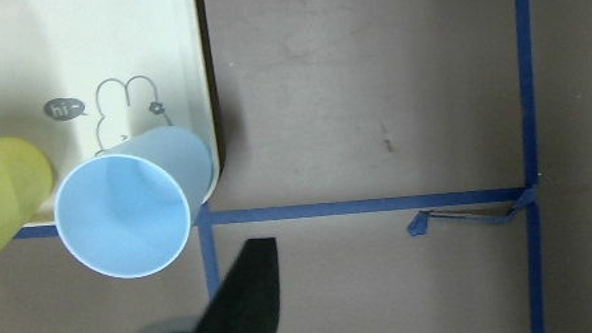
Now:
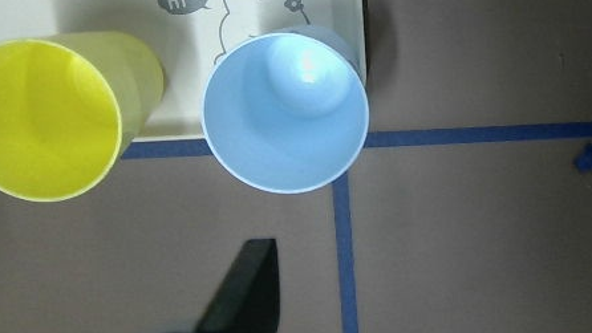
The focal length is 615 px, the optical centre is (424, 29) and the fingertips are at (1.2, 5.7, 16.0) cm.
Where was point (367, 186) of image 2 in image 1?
[230, 256]
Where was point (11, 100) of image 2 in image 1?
out of view
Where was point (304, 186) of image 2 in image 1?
[147, 270]
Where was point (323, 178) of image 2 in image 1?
[162, 263]
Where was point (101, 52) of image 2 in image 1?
out of view
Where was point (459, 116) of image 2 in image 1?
[307, 194]
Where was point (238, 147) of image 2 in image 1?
[91, 241]
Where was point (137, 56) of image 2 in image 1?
[20, 161]
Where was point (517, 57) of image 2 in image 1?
[352, 144]
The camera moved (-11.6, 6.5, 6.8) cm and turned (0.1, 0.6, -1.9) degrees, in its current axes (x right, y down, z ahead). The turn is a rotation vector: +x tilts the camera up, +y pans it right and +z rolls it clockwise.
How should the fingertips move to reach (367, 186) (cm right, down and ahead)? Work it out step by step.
In image 1: (230, 256)
Lens distortion: small
With the camera's turn undone = (230, 256) rotated by (-0.1, -0.6, 1.9) degrees = (215, 251)
Disparity in x = 215 - 367 = -152 px
Pixels from centre = 215 - 424 = -209 px
Depth = (focal length * move right - pixels from centre * move ahead) / disparity = (615 * (-11.6) - (-209) * 6.8) / (-152) = (-7134 - (-1421.2)) / (-152) = -5712.8 / (-152) = 37.6 cm
Right of the camera = (x - centre x) * depth / focal length = (367 - 424) * 37.6 / 615 = -3.5 cm
Down from the camera = (y - centre y) * depth / focal length = (186 - 29) * 37.6 / 615 = 9.6 cm
From the fingertips = (right, down, depth) - fingertips = (-3.5, 9.6, 37.6) - (1.2, 5.7, 16.0) = (-4.7, 3.9, 21.6) cm
Between the fingers? no
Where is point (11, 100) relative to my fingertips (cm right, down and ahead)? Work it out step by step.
In image 1: out of view, so can't triangulate
Depth by eye: about 30.8 cm
Right of the camera = (x - centre x) * depth / focal length = (11 - 424) * 30.8 / 615 = -20.7 cm
Down from the camera = (y - centre y) * depth / focal length = (100 - 29) * 30.8 / 615 = 3.6 cm
From the fingertips = (right, down, depth) - fingertips = (-20.7, 3.6, 30.8) - (1.2, 5.7, 16.0) = (-21.9, -2.1, 14.8) cm
Between the fingers? no
